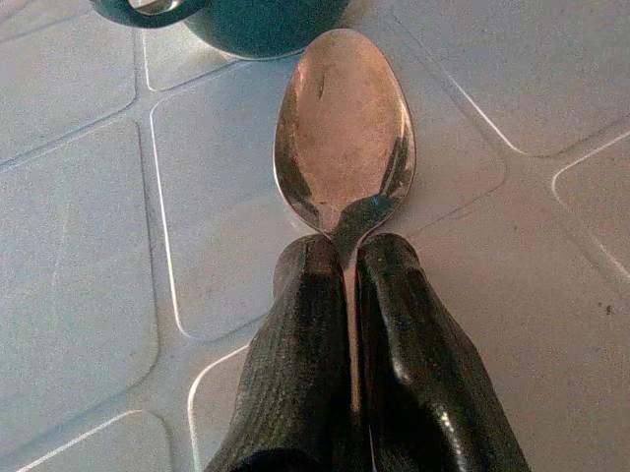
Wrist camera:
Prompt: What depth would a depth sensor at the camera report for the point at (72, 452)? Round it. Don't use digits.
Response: ten centimetres

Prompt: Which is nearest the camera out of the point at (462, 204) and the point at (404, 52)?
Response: the point at (462, 204)

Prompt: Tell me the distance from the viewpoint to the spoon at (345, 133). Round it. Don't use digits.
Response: twelve centimetres

